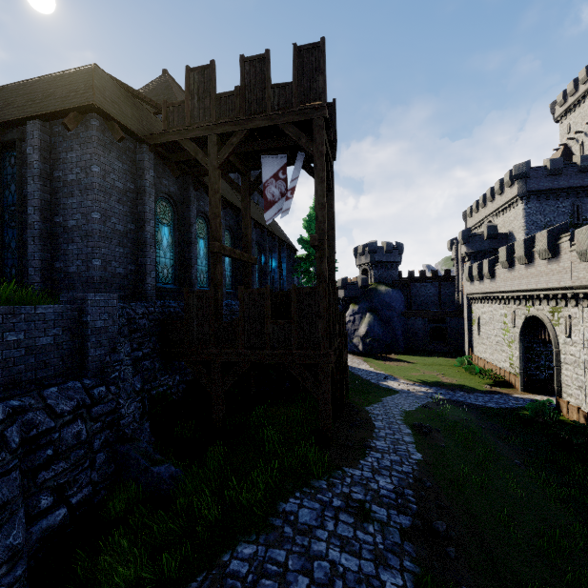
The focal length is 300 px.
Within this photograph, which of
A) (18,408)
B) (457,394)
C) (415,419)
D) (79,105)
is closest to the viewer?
(18,408)

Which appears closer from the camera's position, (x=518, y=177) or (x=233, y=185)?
(x=233, y=185)

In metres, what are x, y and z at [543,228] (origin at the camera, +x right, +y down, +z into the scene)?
(29.49, -7.76, 35.90)

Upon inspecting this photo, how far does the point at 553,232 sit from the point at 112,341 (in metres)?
25.0

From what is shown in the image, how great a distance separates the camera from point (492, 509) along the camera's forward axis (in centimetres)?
902

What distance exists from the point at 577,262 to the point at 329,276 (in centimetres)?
1578

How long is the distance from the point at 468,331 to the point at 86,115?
40741 mm

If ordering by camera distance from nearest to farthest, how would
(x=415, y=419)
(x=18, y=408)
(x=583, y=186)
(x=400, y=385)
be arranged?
(x=18, y=408) < (x=415, y=419) < (x=400, y=385) < (x=583, y=186)

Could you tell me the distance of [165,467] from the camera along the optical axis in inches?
306

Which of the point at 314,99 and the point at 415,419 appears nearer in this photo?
the point at 314,99

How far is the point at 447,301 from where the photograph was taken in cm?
5182

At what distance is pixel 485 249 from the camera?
41.6m

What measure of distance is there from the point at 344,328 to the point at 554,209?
35851 mm

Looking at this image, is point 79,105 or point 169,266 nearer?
point 79,105

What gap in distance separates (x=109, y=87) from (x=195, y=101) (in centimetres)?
348

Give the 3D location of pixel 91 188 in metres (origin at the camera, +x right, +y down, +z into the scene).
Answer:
(-6.50, -3.38, 9.85)

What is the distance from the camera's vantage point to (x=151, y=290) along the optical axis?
11.5m

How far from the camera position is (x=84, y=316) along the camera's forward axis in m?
8.22

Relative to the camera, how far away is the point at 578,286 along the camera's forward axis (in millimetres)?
17522

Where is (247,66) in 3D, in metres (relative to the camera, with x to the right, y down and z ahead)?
(-1.62, -7.91, 10.70)

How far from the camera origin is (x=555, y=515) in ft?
33.6

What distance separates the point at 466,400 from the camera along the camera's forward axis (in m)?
23.1

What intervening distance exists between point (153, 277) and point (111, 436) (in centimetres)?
574
